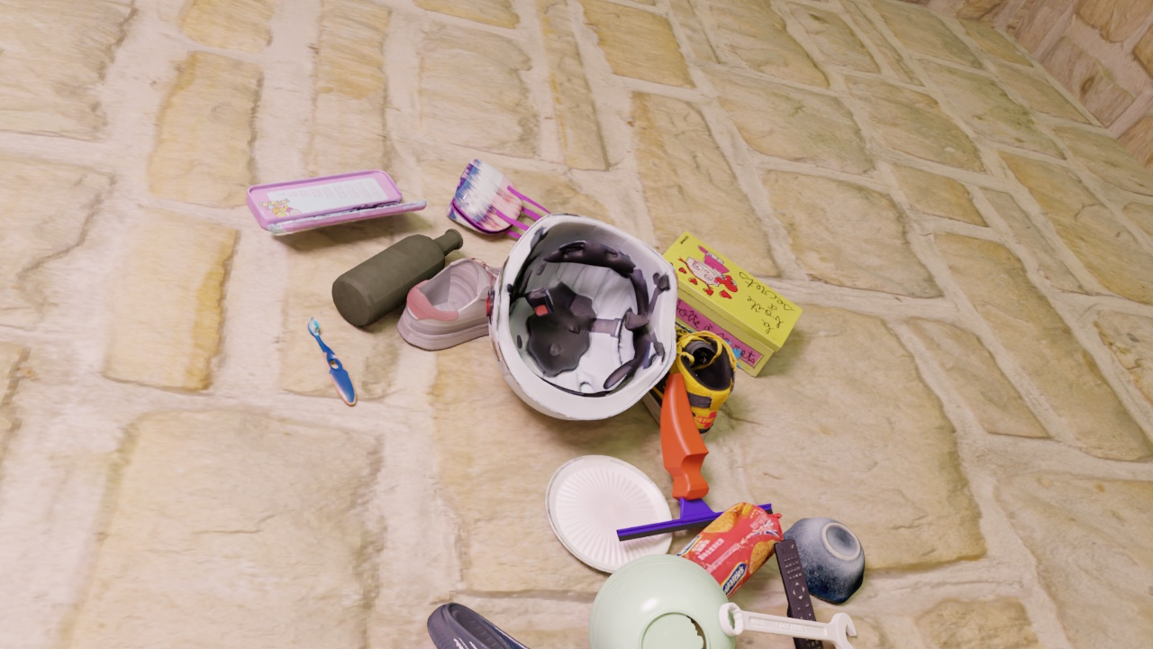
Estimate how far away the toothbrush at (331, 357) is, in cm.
98.4
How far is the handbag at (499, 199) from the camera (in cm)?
126.3
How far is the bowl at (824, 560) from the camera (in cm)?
100.2
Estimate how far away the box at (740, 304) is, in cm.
125.0
